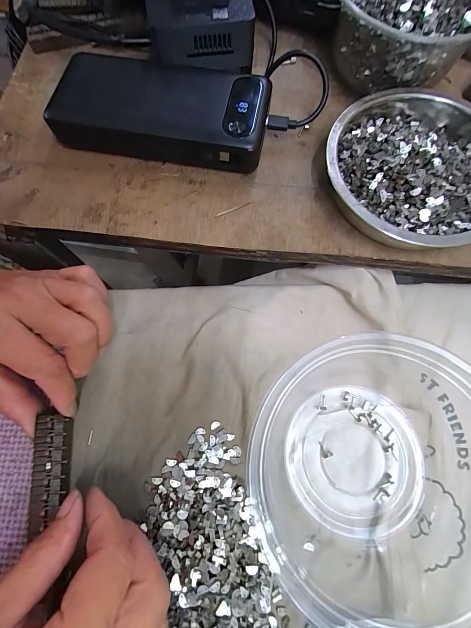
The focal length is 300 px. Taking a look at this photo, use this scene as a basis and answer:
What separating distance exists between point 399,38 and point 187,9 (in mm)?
150

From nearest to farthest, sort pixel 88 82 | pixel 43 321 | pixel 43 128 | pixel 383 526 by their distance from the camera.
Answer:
pixel 43 321 < pixel 383 526 < pixel 88 82 < pixel 43 128

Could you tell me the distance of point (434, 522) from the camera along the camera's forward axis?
0.646 ft

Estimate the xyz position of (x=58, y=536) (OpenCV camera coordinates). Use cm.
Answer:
(-8.4, 10.5, 14.7)

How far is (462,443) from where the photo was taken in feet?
0.689

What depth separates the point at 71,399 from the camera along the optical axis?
0.186 m

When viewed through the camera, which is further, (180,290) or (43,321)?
(180,290)

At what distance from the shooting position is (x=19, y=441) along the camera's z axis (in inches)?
7.87

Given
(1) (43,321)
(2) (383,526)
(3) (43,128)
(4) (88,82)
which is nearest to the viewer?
(1) (43,321)

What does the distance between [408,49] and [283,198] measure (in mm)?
118

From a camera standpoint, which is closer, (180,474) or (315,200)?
(180,474)

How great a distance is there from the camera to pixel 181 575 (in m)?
0.170

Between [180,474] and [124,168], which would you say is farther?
[124,168]

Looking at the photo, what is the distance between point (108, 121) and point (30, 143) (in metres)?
0.079

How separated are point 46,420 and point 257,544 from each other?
0.483ft

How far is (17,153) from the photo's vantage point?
23.2 centimetres

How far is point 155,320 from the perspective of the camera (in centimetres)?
22.5

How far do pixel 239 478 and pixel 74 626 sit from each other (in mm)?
100

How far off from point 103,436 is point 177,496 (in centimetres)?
6.1

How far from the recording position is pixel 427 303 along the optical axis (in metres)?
0.231

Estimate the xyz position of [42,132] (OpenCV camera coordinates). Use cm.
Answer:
(-15.5, -14.6, 23.7)

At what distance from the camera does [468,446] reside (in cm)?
20.9

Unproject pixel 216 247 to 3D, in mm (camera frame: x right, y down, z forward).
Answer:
(-14, -47, 211)
